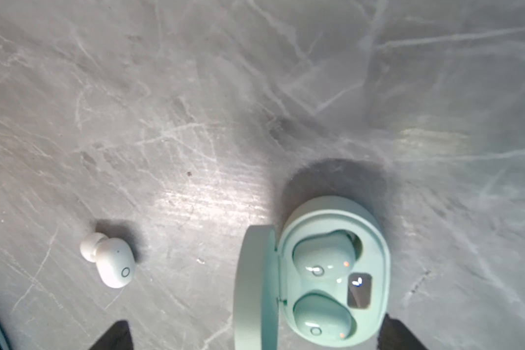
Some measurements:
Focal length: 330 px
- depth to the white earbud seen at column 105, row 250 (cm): 14.7
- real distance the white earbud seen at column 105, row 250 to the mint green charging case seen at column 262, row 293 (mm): 85
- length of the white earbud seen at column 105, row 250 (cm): 2.7
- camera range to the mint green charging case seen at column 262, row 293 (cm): 9.8
